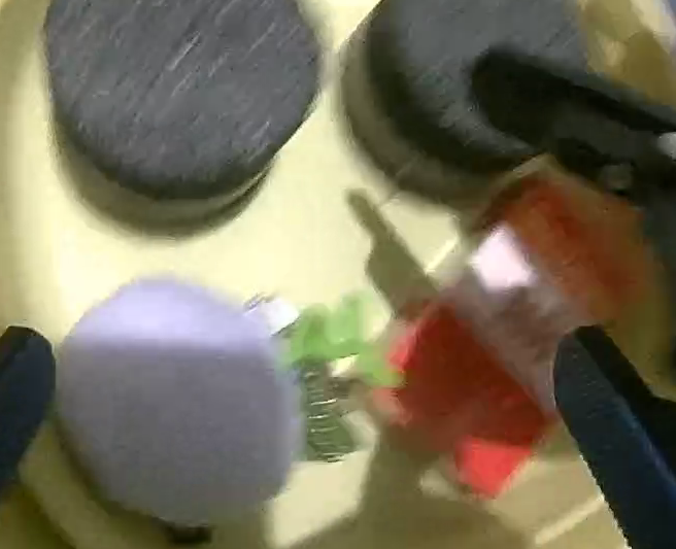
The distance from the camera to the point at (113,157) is 12.5 cm.
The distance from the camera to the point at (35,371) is 10.2 cm.
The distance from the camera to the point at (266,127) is 13.5 cm.
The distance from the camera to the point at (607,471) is 9.0 cm.
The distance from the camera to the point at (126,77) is 12.7 cm.
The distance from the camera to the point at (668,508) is 7.3 cm.
